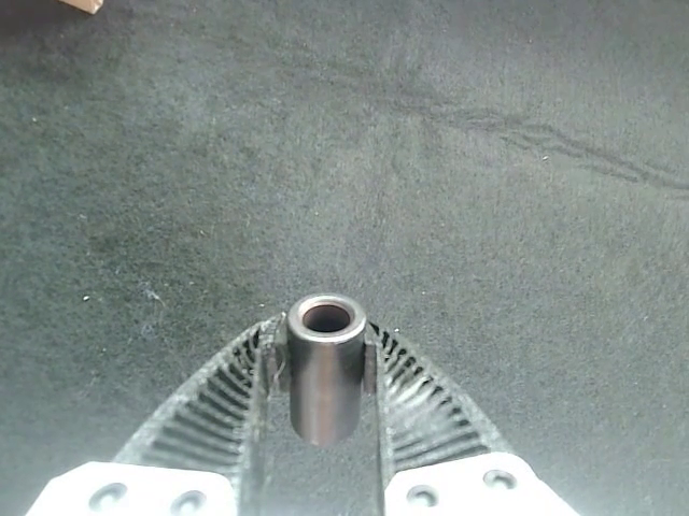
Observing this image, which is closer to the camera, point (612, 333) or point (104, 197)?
point (104, 197)

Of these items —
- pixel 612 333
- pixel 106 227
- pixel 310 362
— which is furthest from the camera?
pixel 612 333

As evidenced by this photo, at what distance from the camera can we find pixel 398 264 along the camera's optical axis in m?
0.201

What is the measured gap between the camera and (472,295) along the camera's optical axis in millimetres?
211

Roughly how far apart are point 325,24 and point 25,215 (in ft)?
0.465

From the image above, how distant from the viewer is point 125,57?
178 millimetres

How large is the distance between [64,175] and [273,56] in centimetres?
9.3

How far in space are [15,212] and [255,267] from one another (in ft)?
0.254

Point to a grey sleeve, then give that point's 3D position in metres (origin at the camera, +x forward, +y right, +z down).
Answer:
[321, 376], at (0.115, -0.004, 0.030)

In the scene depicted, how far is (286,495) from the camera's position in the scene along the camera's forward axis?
0.166 meters

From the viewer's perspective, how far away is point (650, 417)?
0.231 m

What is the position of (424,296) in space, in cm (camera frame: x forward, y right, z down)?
(20.2, 3.5, 1.9)

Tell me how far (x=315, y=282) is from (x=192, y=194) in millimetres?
56

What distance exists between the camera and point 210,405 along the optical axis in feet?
0.306

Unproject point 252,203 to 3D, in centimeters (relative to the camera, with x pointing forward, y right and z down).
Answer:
(18.4, -3.3, -1.7)

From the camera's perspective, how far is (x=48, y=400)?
147 millimetres

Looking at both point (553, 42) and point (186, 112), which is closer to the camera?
point (186, 112)

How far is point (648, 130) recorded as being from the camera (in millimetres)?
282
